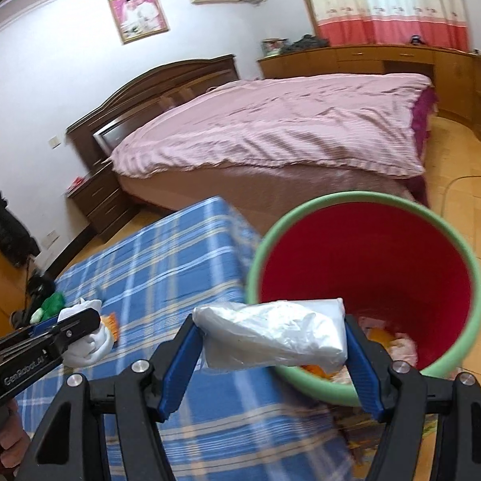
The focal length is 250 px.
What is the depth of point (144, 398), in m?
0.063
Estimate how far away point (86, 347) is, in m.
0.139
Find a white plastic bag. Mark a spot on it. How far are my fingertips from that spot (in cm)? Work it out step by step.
Where the fingertips would meet: at (271, 323), depth ≈ 12.9 cm
White plastic bag: at (274, 333), depth ≈ 10.1 cm
Forward = object depth - fingertip depth = 10.1 - 12.9 = -2.8 cm
Right of the fingertips ≈ 0.1 cm
Down from the fingertips ≈ -0.3 cm
Straight-line distance = √(forward² + right² + down²) = √((-2.8)² + 0.1² + (-0.3)²) = 2.8 cm
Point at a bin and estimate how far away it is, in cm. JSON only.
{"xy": [264, 241], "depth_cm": 28.2}
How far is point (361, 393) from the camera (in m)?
0.078
